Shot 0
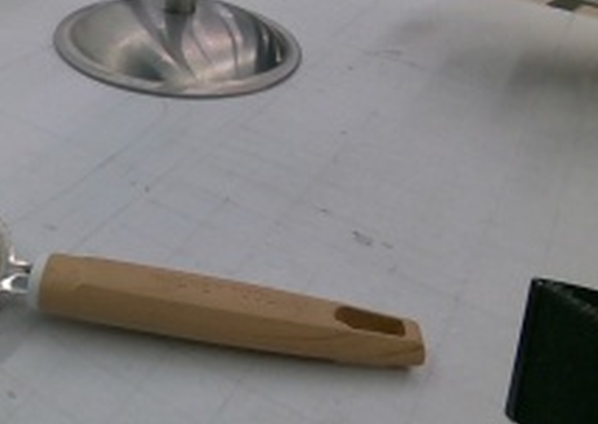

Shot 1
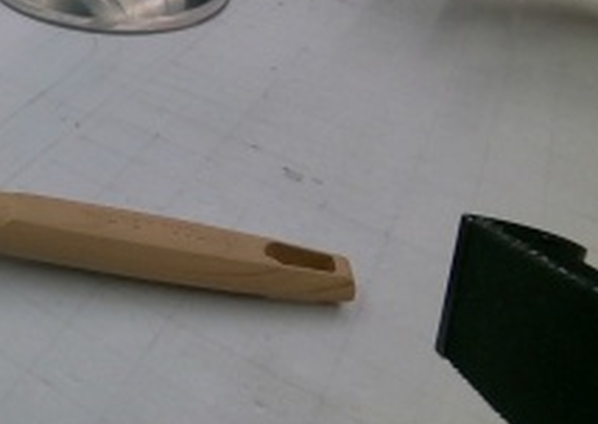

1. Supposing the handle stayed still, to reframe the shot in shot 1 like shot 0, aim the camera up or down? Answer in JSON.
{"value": "up"}
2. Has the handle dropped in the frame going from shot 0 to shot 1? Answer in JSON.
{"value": "no"}
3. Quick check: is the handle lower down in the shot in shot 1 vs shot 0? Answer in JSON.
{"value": "no"}
